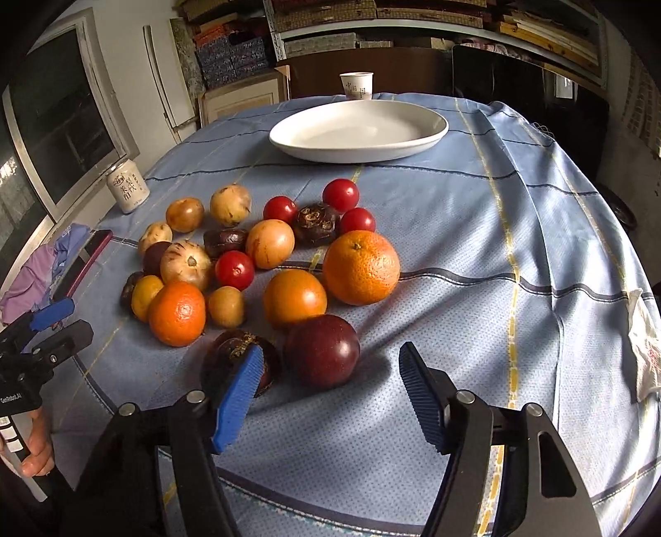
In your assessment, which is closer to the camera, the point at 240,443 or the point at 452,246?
the point at 240,443

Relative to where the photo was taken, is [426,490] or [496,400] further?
[496,400]

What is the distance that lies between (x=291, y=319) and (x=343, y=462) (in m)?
0.082

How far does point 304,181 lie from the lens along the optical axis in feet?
0.893

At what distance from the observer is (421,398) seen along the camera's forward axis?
0.081 m

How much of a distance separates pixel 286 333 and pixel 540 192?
1.020 ft

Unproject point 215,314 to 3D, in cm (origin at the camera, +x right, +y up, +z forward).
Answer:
(-7.6, -2.1, 15.3)

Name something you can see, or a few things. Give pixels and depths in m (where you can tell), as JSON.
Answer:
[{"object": "desk", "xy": [516, 231], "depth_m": 0.177}, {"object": "dark brown fruit", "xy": [235, 351]}, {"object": "crumpled wrapper", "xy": [645, 347]}, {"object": "dark red plum", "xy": [322, 355], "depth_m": 0.114}, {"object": "fruits", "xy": [268, 264], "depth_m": 0.186}, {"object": "white plate", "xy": [359, 131], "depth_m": 0.346}]

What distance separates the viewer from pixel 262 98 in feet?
3.699

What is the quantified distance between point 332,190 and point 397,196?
0.224 feet

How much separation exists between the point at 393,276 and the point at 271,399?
0.099 metres

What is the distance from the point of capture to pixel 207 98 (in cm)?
116.4

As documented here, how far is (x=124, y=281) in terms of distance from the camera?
221 millimetres

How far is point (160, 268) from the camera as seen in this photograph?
167 mm

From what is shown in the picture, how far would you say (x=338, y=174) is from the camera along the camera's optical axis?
0.898ft

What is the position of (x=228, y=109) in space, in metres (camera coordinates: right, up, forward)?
(-0.632, 1.055, 1.197)

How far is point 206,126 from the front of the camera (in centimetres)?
59.3

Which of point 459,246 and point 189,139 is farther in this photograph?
point 189,139
